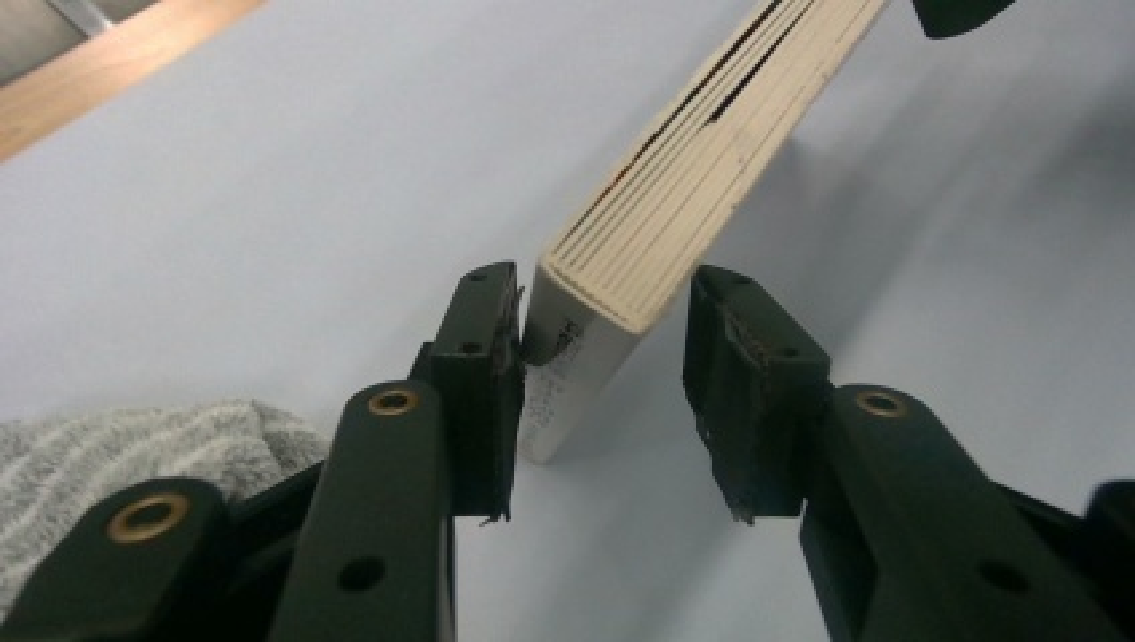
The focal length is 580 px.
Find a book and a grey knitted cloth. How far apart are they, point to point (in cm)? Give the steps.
Book: pixel (697, 175), depth ≈ 10.0 cm
Grey knitted cloth: pixel (121, 461), depth ≈ 13.9 cm
Difference across the image ≈ 14.3 cm
Depth difference = 13.9 - 10.0 = 3.9 cm
Distance = √(difference across the image² + depth difference²) = √(14.3² + 3.9²) = 14.8 cm
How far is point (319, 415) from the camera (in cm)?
19.7
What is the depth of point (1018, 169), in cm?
23.3
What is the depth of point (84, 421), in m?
0.148
